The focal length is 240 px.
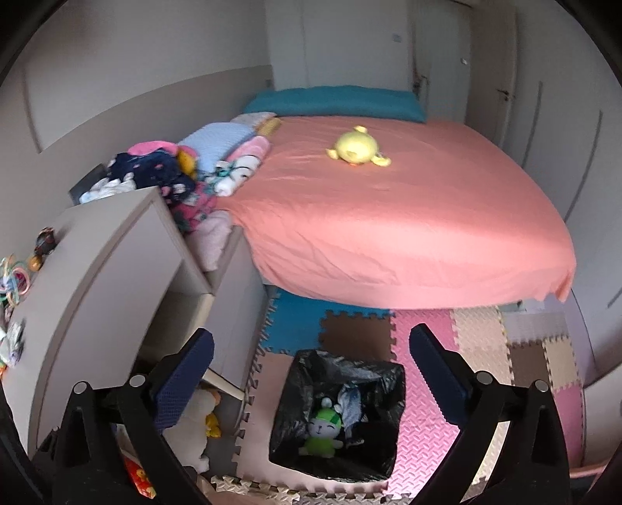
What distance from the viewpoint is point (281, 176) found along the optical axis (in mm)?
885

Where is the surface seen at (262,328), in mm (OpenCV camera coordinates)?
(-200, 280, 976)

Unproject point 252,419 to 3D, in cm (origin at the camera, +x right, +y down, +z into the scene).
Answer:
(-20.9, 56.8, 71.0)

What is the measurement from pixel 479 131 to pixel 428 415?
3061mm

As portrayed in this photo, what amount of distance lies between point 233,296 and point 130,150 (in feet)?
2.063

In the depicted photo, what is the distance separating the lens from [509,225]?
0.641 m

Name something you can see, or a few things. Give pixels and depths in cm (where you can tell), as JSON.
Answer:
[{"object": "white plush", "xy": [194, 424], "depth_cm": 55.9}, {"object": "pink sheet", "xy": [408, 218], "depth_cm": 69.8}, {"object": "grey nightstand", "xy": [97, 272]}, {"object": "yellow plush toy", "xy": [356, 148], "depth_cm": 87.2}, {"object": "black bag", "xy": [385, 377], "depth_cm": 60.3}]

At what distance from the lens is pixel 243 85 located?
1503 millimetres

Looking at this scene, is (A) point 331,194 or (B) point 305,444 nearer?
(B) point 305,444

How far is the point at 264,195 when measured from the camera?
31.04 inches

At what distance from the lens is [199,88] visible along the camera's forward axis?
3.277 feet

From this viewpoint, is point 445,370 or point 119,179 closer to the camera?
point 445,370

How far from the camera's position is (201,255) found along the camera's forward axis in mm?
630

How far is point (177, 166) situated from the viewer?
0.593 m

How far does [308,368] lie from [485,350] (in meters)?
0.770

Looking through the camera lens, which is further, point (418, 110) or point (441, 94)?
point (441, 94)

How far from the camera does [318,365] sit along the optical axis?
635mm

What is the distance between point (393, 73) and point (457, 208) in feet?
7.920
